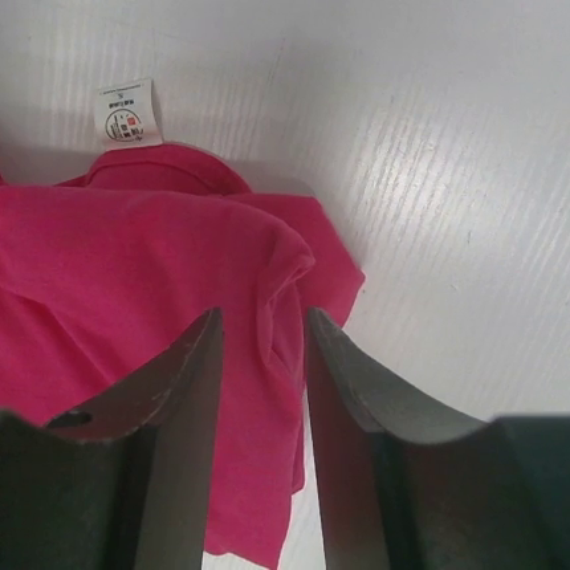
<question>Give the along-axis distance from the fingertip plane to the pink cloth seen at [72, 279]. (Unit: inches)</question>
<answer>about 1.1 in</answer>
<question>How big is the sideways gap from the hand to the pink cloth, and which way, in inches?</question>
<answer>2.7 in left</answer>
